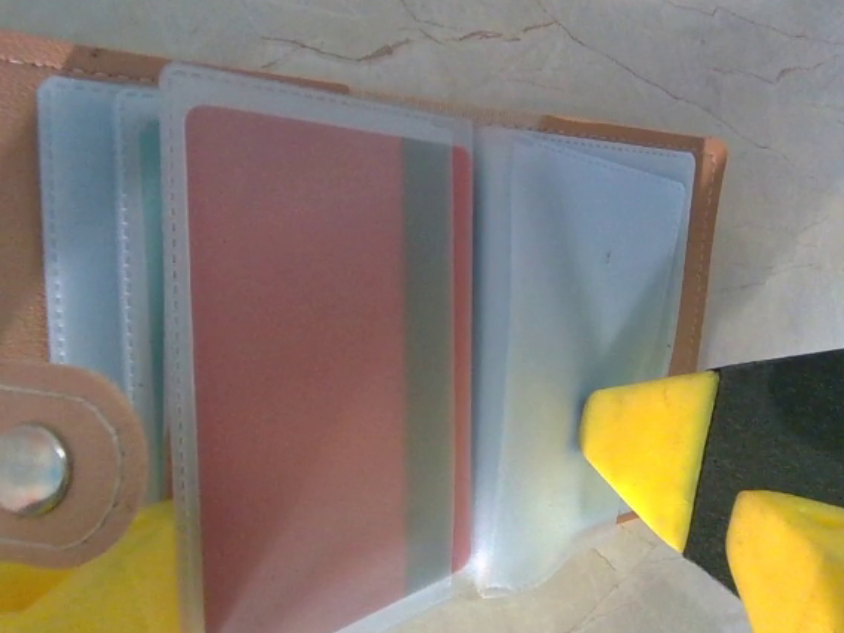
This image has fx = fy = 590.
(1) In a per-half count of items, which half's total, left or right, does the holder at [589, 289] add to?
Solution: Right
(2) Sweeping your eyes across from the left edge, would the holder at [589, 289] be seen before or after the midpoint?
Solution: After
